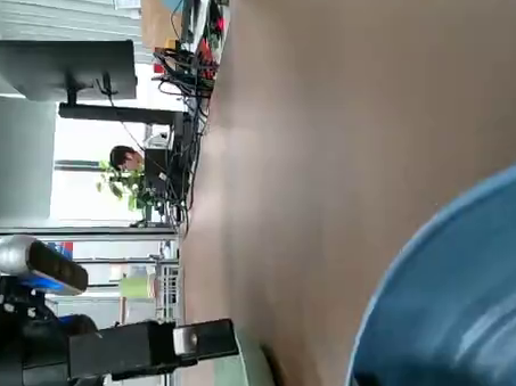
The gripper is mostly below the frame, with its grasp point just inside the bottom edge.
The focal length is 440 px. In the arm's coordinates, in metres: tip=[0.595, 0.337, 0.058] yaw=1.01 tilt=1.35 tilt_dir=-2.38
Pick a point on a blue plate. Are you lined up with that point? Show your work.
Blue plate: at (489, 337)
Going straight down, the gripper lands at: (394, 369)
Gap right in the picture ≈ 0.054 m
Gap up in the picture ≈ 0.019 m
Picture right, in the arm's axes = (cos(yaw), sin(yaw)) = (cos(1.01), sin(1.01)) = (0.532, 0.847)
Picture up, in the arm's axes = (-sin(yaw), cos(yaw)) = (-0.847, 0.532)
Move = gap right × picture right + gap up × picture up = 0.054 × (0.532, 0.847) + 0.019 × (-0.847, 0.532) = (0.013, 0.056) m
New position = tip + move = (0.595, 0.337) + (0.013, 0.056) = (0.608, 0.393) m
Distance to move = √(0.013² + 0.056²) = 0.057 m
Lined up (within 0.02 m)? 0.057 ≥ 0.02, so no
